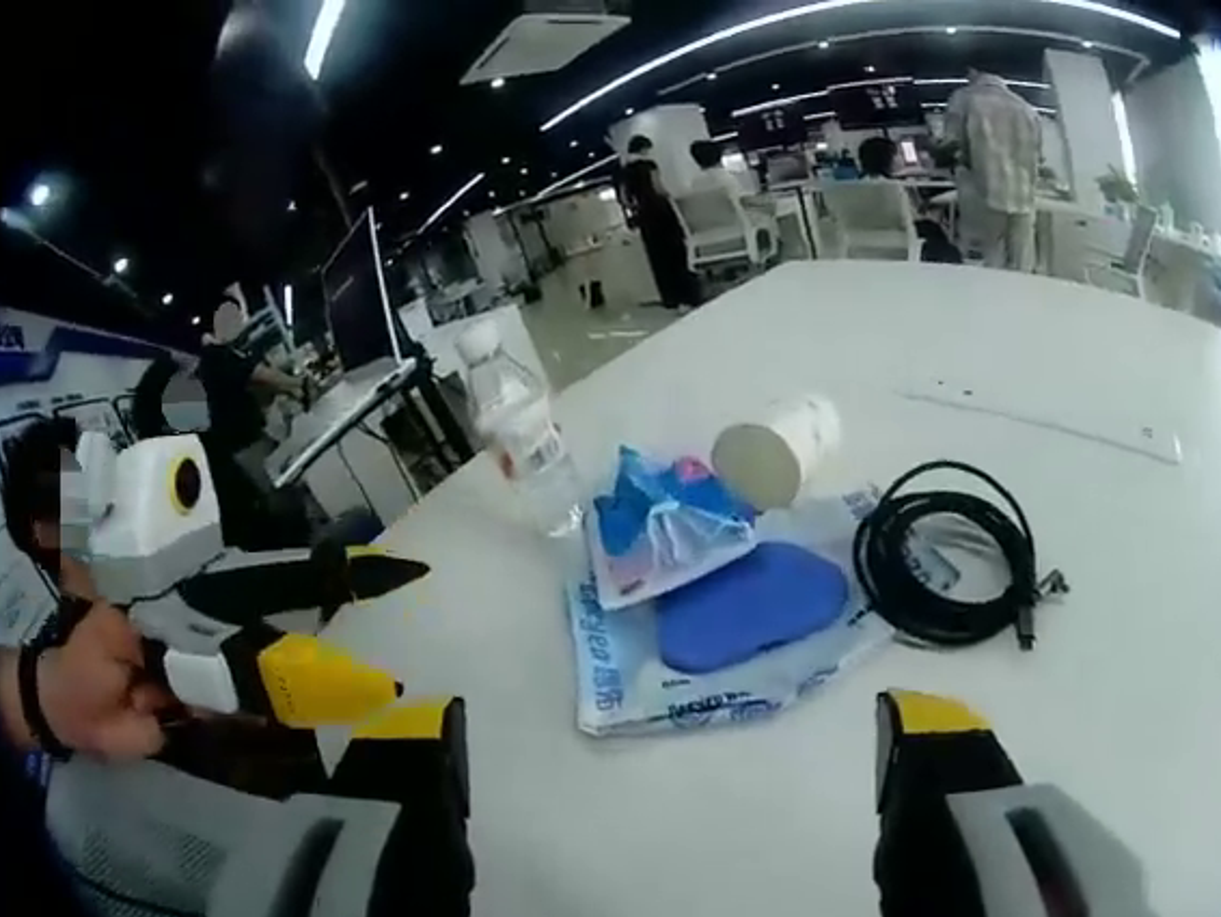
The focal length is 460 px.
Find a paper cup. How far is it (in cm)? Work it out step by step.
Location: (771, 458)
Edges: (751, 422), (813, 472)
Size in pixels = √((813 − 751)² + (472 − 422)²) = 80 px
True size ≈ 5.1 cm
Depth = focal length × true size ÷ size in pixels = 460 × 5.1 ÷ 80 = 29.3 cm
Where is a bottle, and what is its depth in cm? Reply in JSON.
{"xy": [512, 408], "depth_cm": 29.6}
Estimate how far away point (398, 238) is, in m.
4.060
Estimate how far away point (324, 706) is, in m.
0.098
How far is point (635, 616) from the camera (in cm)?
26.3
